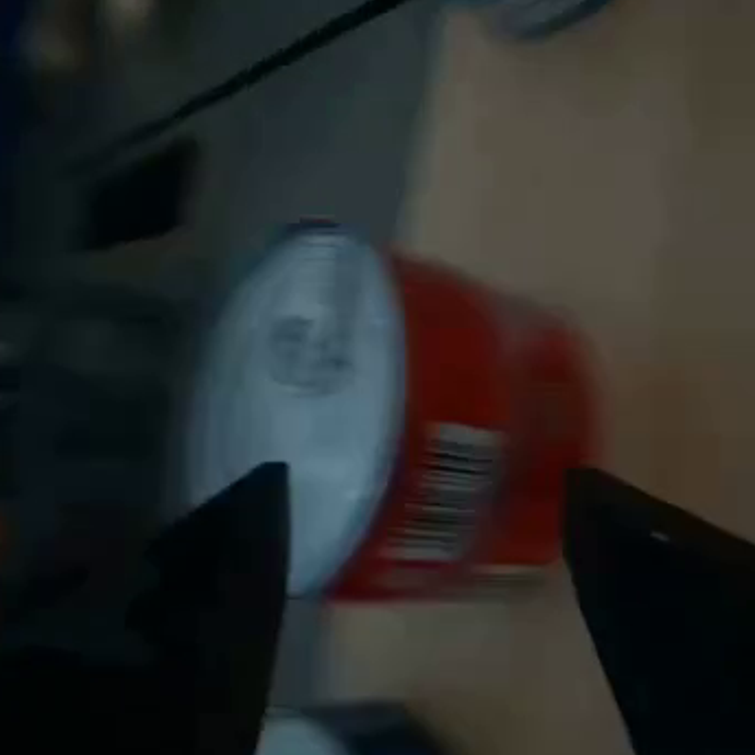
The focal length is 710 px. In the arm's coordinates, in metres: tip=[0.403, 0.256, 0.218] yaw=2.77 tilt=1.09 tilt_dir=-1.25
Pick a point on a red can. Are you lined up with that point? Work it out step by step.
Red can: pixel (416, 427)
Spot straight below the gripper: (659, 543)
Error right in the picture: about -0.009 m
Error up in the picture: about 0.015 m
Picture right, in the arm's axes = (cos(yaw), sin(yaw)) = (cos(2.77), sin(2.77)) = (-0.932, 0.363)
Picture up, in the arm's axes = (-sin(yaw), cos(yaw)) = (-0.363, -0.932)
Move = error right * picture right + error up * picture up = -0.009 * (-0.932, 0.363) + 0.015 * (-0.363, -0.932) = (0.003, -0.017) m
New position = tip + move = (0.403, 0.256) + (0.003, -0.017) = (0.406, 0.239) m
Distance to move = sqrt(0.003^2 + (-0.017)^2) = 0.017 m
Lined up (within 0.02 m)? 0.017 < 0.02, so yes
